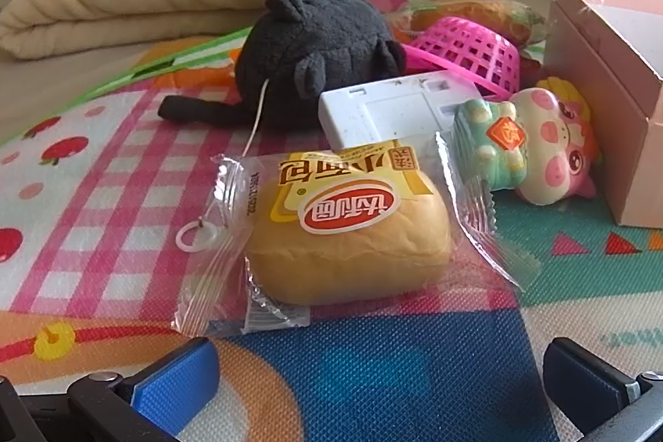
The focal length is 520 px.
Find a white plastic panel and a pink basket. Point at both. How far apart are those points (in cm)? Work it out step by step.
White plastic panel: pixel (397, 107), depth ≈ 23.1 cm
Pink basket: pixel (469, 51), depth ≈ 25.0 cm
Gap across the image ≈ 5.1 cm
Depth gap = 25.0 − 23.1 = 1.9 cm
Distance = √(gap across the image² + depth gap²) = √(5.1² + 1.9²) = 5.4 cm
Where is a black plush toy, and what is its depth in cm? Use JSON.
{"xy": [317, 55], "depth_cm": 23.1}
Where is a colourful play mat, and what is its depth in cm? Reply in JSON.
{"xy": [29, 193], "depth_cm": 22.5}
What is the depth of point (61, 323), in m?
0.16
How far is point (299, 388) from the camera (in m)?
0.15
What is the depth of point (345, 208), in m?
0.16
